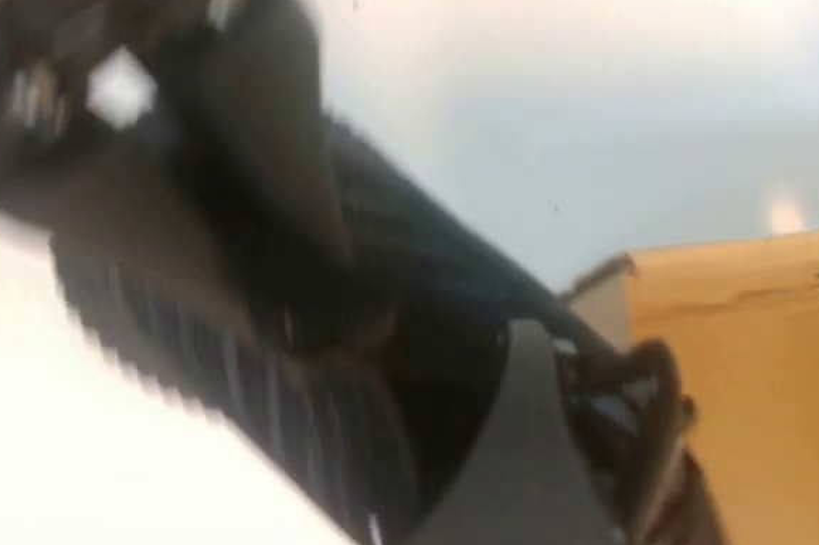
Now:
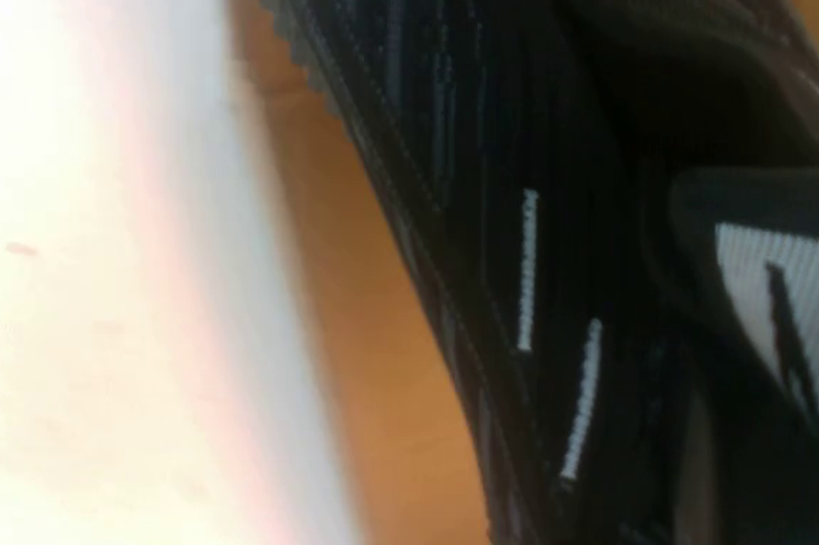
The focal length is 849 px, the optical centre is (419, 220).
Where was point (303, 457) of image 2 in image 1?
out of view
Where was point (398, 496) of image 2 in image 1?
out of view
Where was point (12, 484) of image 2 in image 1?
out of view
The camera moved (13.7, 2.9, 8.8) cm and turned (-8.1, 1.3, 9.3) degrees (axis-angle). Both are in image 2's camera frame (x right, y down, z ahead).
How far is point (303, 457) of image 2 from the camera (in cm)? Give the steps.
In image 1: out of view, so can't triangulate
Estimated depth ≈ 34.8 cm
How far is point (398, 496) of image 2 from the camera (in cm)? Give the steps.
In image 1: out of view, so can't triangulate
Estimated depth ≈ 35.2 cm
